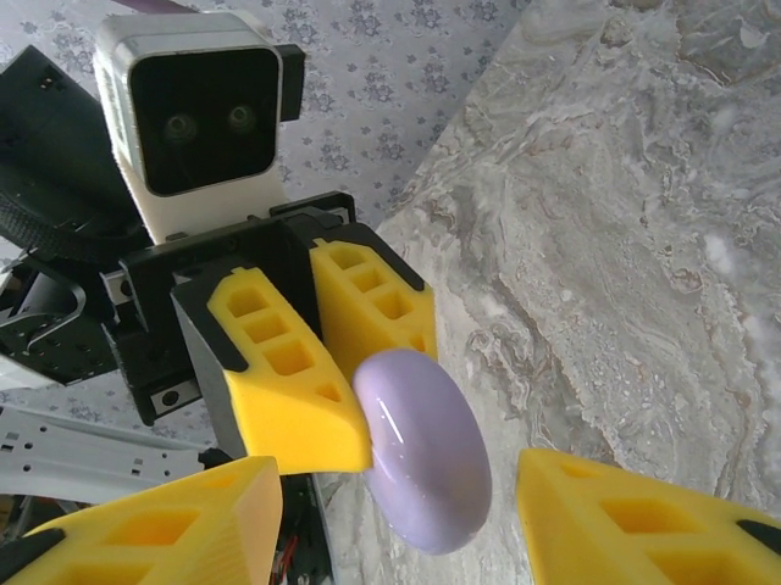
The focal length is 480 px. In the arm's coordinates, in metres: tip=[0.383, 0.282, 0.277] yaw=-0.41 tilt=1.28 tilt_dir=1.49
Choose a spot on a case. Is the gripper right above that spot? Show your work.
Case: at (421, 445)
Going straight down, the gripper lands at: (429, 482)
Error right in the picture ~ 0.001 m
Error up in the picture ~ 0.007 m
Picture right, in the arm's axes = (cos(yaw), sin(yaw)) = (cos(-0.41), sin(-0.41)) = (0.917, -0.399)
Picture up, in the arm's axes = (-sin(yaw), cos(yaw)) = (0.399, 0.917)
Move = error right * picture right + error up * picture up = 0.001 * (0.917, -0.399) + 0.007 * (0.399, 0.917) = (0.004, 0.006) m
Goal = tip + move = (0.383, 0.282) + (0.004, 0.006) = (0.387, 0.288) m
Length of the move = sqrt(0.004**2 + 0.006**2) = 0.007 m
Lined up (within 0.02 m)? 0.007 < 0.02, so yes
